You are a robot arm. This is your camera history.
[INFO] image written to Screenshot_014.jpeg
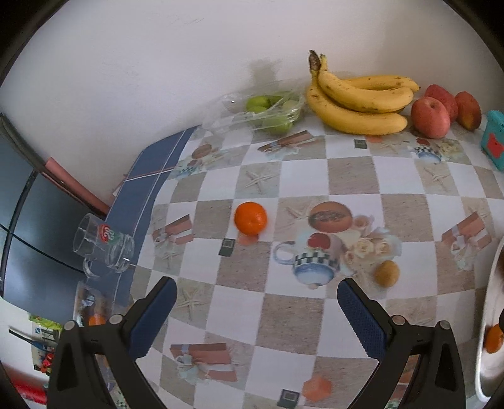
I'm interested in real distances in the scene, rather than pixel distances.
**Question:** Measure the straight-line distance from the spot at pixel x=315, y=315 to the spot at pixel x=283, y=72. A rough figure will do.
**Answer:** 42 cm

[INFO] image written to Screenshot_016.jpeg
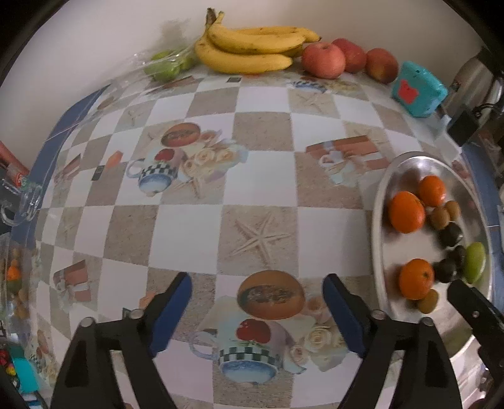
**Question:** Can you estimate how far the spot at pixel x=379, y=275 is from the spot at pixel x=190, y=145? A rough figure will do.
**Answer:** 22 cm

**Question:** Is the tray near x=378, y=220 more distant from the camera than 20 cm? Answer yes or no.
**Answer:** no

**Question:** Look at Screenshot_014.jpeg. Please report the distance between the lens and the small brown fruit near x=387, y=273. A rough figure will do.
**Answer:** 15 cm

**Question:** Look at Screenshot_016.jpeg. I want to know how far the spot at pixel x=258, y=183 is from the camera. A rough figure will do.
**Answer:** 18 cm

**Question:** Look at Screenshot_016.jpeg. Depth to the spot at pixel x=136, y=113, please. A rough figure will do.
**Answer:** 23 cm

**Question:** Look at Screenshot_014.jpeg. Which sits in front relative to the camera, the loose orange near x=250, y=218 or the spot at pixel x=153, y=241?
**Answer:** the loose orange near x=250, y=218

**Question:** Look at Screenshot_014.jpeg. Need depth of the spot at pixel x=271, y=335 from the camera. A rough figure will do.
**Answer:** 18 cm

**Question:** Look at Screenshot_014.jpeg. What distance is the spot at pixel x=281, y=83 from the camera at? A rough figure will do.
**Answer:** 32 cm

